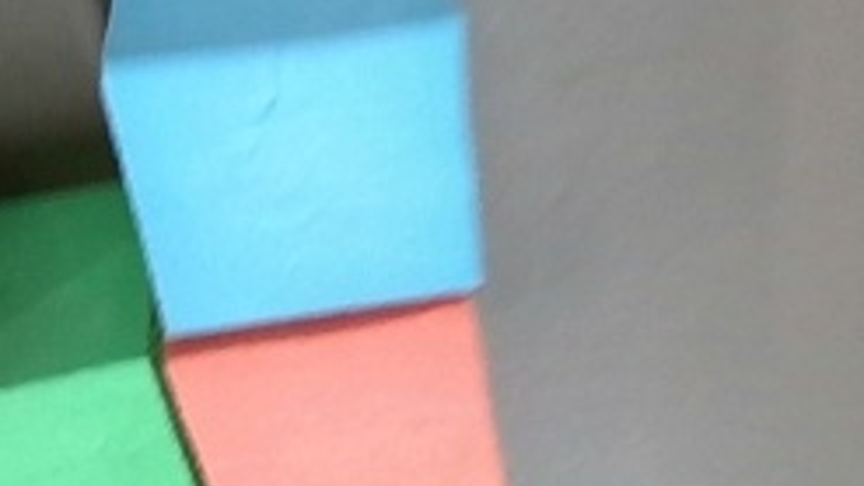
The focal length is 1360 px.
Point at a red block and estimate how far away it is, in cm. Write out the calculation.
Position in the image: (348, 424)
Edges: (196, 452), (486, 403)
Size in the image = √((486 - 196)² + (452 - 403)²) = 294 px
Actual size ≈ 5.9 cm
Depth = focal length × actual size / size in the image = 1360 × 5.9 / 294 = 27.3 cm
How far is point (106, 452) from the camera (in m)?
0.271
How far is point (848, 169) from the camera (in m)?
0.333
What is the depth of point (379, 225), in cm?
24.4
